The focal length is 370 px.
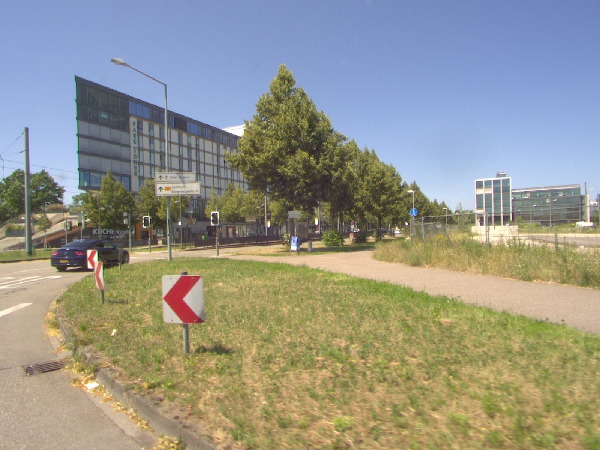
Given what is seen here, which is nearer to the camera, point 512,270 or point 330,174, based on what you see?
point 512,270

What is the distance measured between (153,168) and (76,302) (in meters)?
78.6

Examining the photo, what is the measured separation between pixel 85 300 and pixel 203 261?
41.9 feet

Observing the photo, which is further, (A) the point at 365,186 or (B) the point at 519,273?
(A) the point at 365,186

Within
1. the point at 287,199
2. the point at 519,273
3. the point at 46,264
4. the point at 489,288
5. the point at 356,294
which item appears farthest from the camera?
the point at 287,199

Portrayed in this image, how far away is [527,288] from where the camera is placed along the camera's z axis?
9.08 m

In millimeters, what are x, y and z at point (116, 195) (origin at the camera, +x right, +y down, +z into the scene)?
(-27256, -4206, 53976)

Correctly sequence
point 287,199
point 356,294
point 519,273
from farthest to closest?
1. point 287,199
2. point 519,273
3. point 356,294

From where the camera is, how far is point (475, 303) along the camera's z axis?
7.64 meters

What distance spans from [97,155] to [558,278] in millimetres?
74122

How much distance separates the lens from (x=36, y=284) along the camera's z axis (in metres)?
11.3

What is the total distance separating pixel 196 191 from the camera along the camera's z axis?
805 inches

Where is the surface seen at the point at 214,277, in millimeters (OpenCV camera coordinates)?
(-2775, 1641, 11831)

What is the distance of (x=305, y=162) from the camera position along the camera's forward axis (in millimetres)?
25675

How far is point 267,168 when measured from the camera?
29949 mm

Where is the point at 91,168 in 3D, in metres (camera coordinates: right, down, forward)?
(-38.09, -9.95, 66.37)

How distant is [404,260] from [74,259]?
538 inches

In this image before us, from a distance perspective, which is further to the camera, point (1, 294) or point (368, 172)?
point (368, 172)

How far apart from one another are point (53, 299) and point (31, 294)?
4.56ft

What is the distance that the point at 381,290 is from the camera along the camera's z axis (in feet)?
27.6

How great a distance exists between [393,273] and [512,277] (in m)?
3.60

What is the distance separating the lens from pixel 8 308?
292 inches

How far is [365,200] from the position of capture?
45.3 metres
